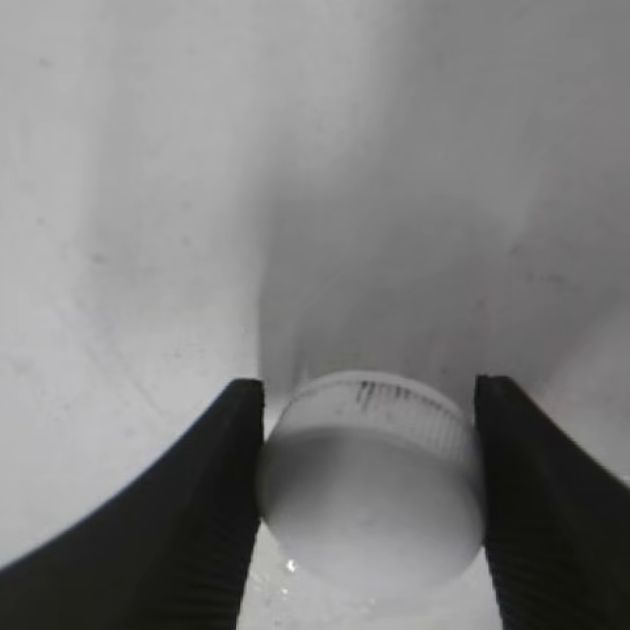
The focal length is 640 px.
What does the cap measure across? 3.6 centimeters
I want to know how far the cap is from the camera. 10.3 centimeters
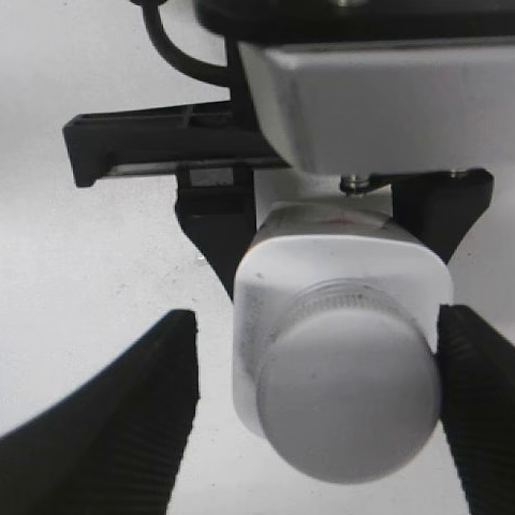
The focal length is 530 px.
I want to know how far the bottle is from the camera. 12.8 centimeters
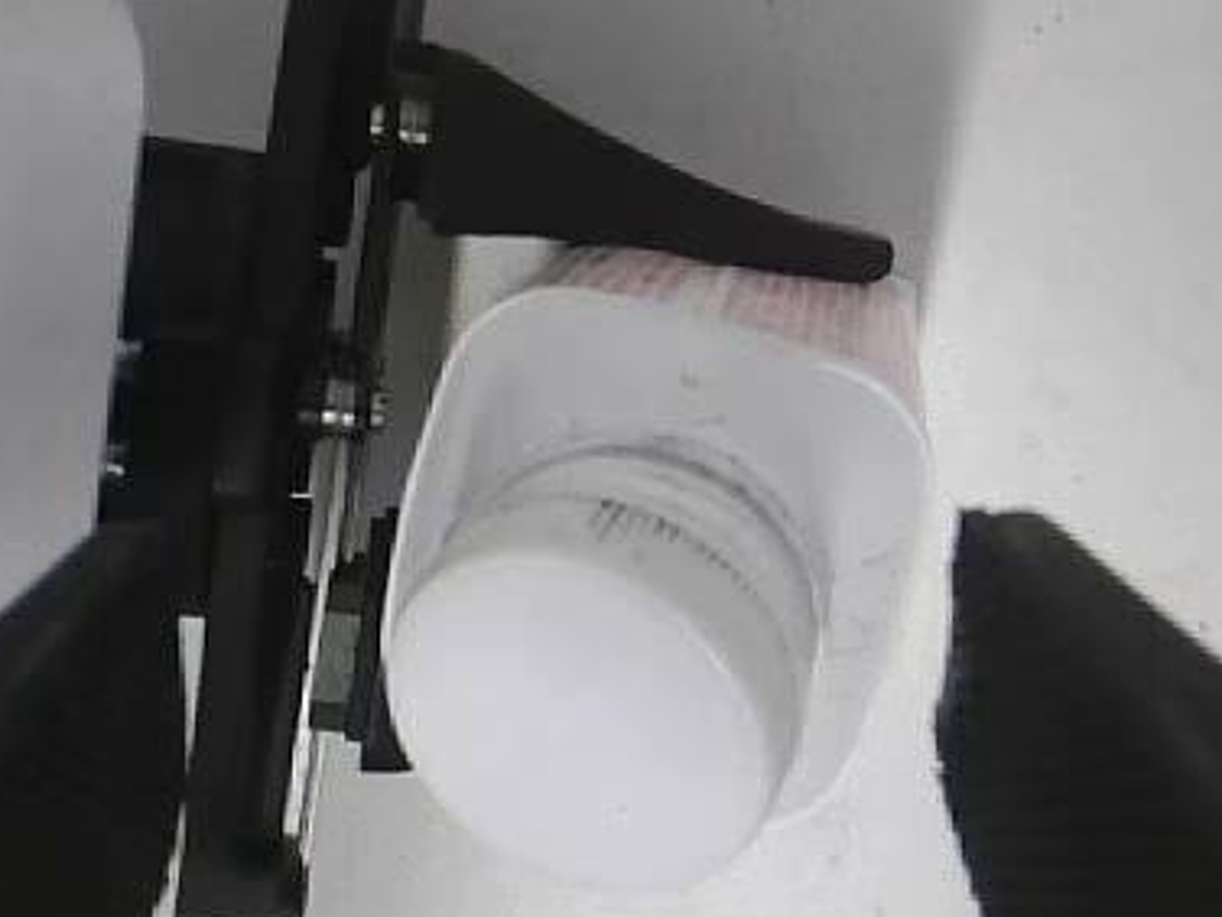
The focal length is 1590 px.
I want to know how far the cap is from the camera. 14.4 centimeters
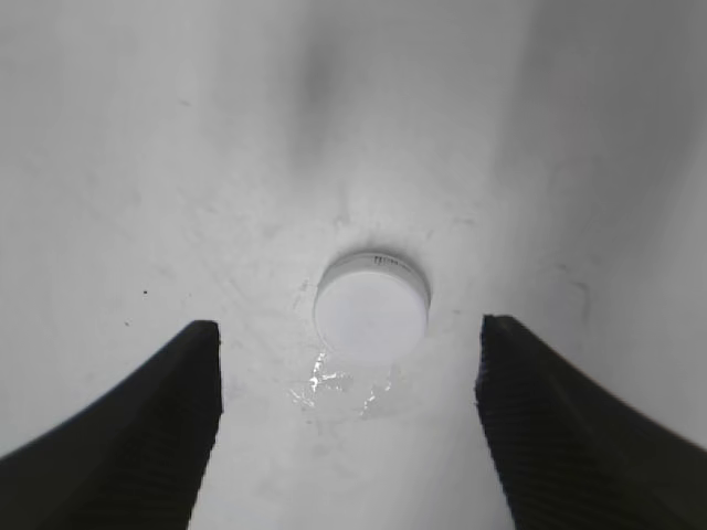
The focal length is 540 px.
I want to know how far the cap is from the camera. 18.2 centimeters
